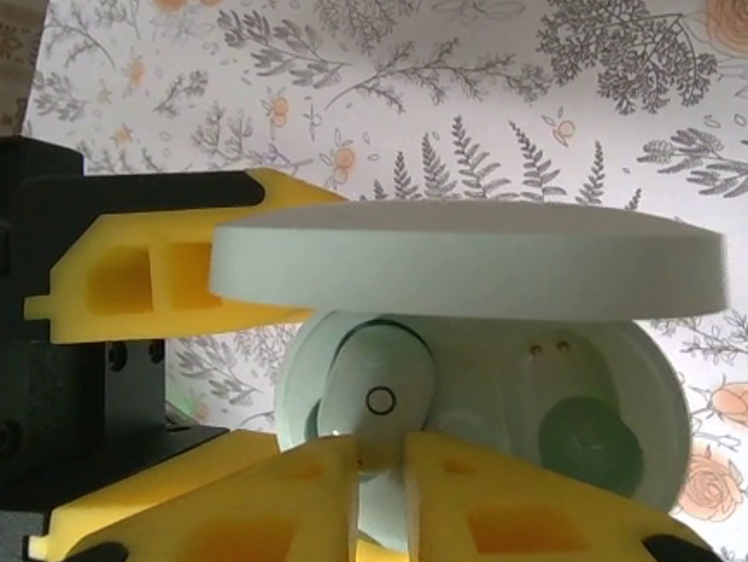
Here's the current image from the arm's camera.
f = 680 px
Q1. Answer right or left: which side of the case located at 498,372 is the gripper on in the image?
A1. Left

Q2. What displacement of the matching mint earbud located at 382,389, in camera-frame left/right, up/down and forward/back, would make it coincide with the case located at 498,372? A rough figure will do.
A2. 16 mm to the right / 2 mm up / 1 mm forward

